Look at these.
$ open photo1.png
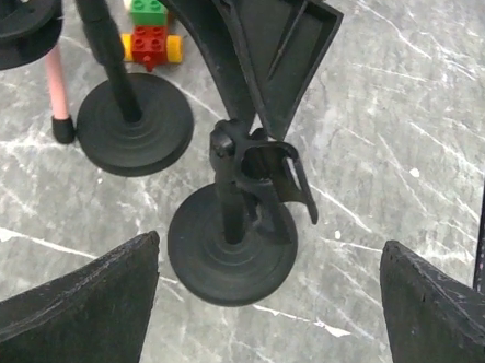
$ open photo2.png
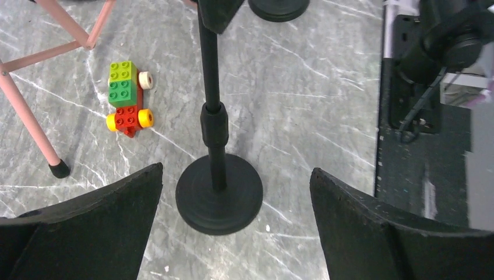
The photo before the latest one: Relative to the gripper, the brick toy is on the left.
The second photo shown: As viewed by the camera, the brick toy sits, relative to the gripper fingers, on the left.
